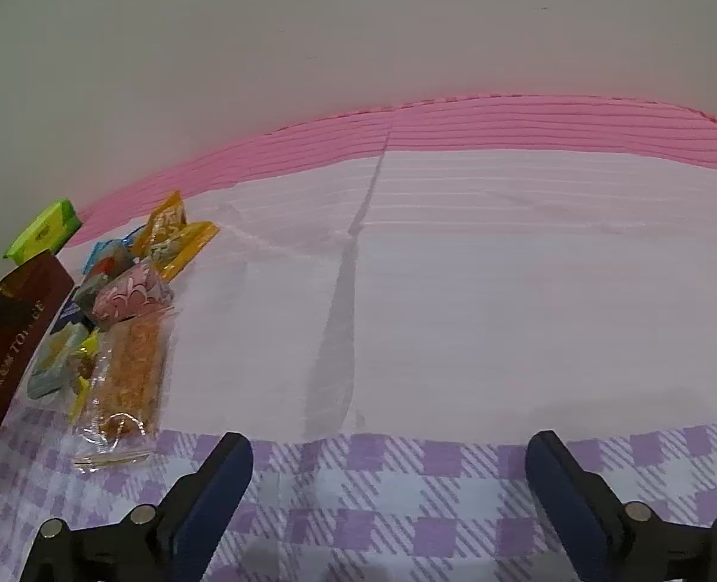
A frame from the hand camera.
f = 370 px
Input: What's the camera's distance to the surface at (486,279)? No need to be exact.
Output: About 168 millimetres
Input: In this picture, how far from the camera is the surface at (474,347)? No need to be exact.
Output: About 142 millimetres
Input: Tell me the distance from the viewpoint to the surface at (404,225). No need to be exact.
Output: About 213 millimetres
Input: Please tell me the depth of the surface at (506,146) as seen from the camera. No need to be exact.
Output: About 272 millimetres
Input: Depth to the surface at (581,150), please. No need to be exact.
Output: About 250 millimetres
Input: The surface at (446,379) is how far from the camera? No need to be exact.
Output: About 135 millimetres
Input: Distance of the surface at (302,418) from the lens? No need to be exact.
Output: About 138 millimetres
